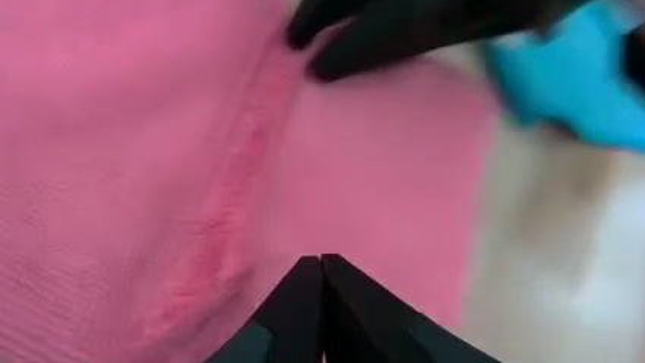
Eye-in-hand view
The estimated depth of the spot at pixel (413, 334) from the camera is 0.069 metres.
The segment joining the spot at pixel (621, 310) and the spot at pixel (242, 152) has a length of 0.175 metres.
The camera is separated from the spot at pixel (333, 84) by 0.180 metres.
